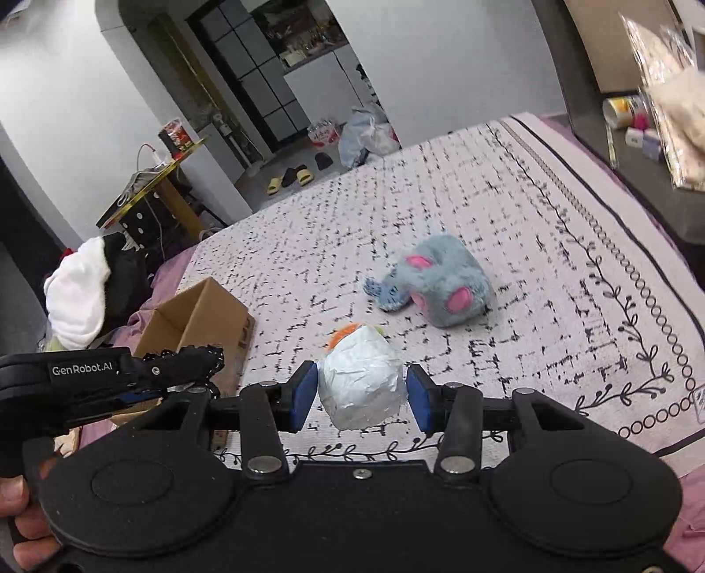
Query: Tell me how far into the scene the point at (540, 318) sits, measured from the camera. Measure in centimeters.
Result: About 27.0 centimeters
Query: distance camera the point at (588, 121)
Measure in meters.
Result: About 0.500 meters
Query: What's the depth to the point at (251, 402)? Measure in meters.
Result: About 0.082 meters
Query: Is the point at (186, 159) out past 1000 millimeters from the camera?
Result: Yes
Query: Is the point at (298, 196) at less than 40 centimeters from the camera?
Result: No
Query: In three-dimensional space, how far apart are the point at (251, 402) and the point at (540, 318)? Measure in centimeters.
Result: About 27.1 centimeters
